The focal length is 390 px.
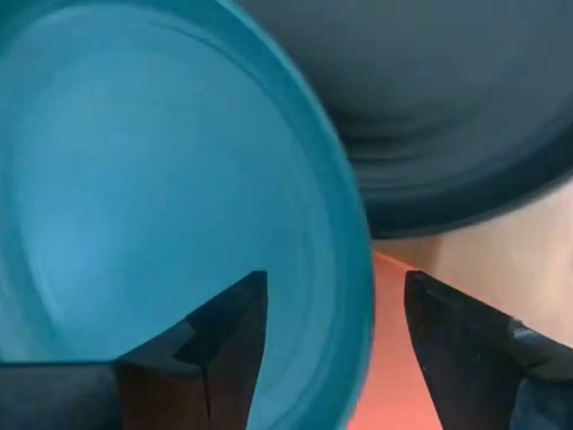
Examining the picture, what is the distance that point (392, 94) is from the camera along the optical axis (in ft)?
0.446

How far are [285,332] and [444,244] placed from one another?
69mm

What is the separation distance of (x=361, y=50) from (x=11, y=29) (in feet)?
0.427

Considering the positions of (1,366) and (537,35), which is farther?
(537,35)

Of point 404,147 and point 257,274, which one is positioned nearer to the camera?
point 257,274

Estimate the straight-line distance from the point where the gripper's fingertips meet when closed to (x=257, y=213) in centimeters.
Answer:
3.9

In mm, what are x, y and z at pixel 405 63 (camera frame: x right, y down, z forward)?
(41, -52, 132)

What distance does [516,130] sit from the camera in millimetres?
122

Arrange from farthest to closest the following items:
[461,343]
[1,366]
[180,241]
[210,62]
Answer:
[180,241]
[210,62]
[461,343]
[1,366]

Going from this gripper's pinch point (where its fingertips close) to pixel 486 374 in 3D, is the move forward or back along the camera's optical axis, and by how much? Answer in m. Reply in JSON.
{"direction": "back", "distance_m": 0.042}

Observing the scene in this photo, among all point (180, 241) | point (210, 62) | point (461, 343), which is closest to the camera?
point (461, 343)

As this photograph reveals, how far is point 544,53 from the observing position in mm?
115

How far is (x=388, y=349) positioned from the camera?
14.8cm

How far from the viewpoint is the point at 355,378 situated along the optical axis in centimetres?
11.3

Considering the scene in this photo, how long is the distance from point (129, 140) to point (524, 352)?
0.139 meters

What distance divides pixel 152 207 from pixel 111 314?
0.051 m

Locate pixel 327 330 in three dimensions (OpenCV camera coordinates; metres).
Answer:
(0.013, 0.036, 0.122)

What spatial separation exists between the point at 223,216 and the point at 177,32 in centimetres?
6.3

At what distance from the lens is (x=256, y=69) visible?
0.119 metres

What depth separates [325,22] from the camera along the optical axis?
5.49 inches

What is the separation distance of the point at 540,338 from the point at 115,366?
68 mm

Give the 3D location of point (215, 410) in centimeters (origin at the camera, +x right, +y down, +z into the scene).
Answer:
(-1.1, 3.1, 6.2)

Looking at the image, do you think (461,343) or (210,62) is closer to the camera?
(461,343)

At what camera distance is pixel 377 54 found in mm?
135

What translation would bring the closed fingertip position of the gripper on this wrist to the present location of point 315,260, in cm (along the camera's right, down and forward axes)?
(-0.6, -0.4, 1.4)

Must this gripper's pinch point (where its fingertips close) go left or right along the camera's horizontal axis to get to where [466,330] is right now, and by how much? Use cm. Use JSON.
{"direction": "right", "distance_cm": 1.9}

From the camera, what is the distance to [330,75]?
143mm
